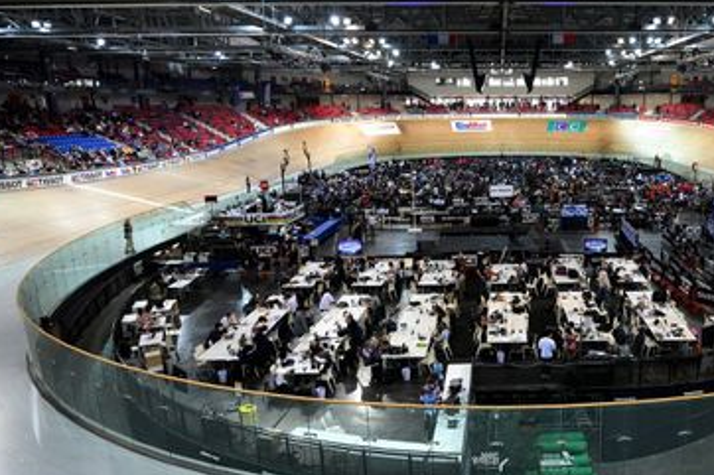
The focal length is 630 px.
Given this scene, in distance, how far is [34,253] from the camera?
19545 millimetres

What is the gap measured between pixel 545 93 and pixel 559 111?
3635mm

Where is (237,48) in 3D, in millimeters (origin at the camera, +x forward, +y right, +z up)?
(33702, -5458, 9309)

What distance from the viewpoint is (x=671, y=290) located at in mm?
15320

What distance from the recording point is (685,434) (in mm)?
5996

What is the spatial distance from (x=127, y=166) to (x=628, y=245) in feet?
75.7

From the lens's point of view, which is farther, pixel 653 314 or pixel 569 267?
pixel 569 267

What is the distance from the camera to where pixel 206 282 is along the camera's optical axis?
19.9m

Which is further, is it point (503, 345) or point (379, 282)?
point (379, 282)

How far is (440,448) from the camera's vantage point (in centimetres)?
651

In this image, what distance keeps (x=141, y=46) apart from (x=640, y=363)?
29.4 metres

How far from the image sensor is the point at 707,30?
58.2 ft

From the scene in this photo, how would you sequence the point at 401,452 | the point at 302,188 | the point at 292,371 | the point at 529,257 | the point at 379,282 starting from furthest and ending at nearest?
the point at 302,188 > the point at 529,257 > the point at 379,282 > the point at 292,371 > the point at 401,452

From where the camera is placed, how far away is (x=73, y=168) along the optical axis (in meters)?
30.2

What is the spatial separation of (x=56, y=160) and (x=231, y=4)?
63.6ft

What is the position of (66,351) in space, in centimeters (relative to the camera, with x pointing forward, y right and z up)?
(920, -366, -153)

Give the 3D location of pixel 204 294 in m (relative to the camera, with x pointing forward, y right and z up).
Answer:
(18.79, -4.02, -1.65)

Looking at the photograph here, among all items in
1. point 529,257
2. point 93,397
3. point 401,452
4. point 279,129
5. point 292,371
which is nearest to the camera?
point 401,452

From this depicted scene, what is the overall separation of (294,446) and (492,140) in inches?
1837

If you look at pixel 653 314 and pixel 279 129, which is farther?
pixel 279 129

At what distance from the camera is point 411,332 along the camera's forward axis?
1254cm

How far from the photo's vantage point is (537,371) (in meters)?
10.4

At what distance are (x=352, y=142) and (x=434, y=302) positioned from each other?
3751cm
